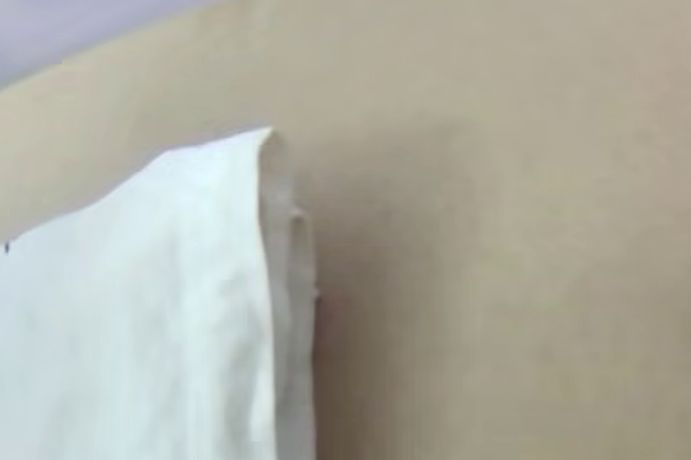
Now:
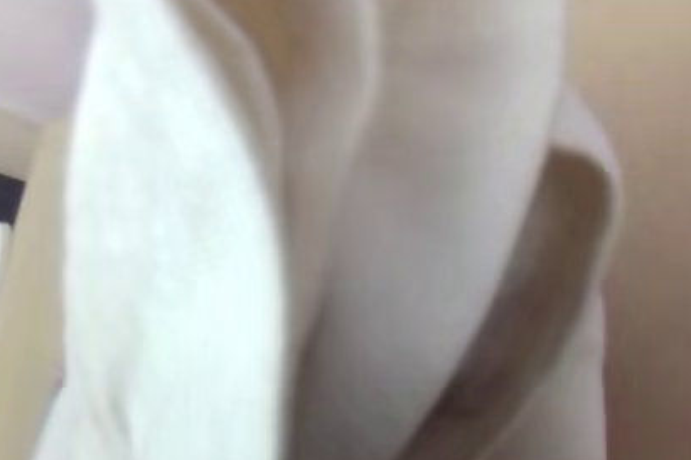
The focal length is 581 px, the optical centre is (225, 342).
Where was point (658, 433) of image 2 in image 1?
hidden
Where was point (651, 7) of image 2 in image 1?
[279, 59]
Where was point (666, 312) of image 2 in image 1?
hidden
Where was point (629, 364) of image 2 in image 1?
hidden
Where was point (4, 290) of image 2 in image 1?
out of view
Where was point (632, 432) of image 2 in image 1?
hidden
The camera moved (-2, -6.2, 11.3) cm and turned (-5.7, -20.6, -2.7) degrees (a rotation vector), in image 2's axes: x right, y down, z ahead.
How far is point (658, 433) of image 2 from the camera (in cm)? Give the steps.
Match in image 1: hidden, so can't triangulate
Depth ≈ 13.7 cm
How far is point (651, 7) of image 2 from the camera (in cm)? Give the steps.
Match in image 1: (279, 59)
Lens distortion: too large to triangulate
Depth ≈ 14.8 cm
